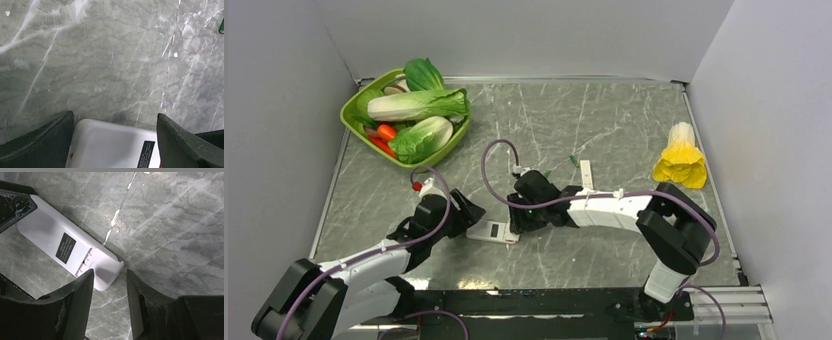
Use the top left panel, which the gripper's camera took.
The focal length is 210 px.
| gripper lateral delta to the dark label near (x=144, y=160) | right: 26 mm |
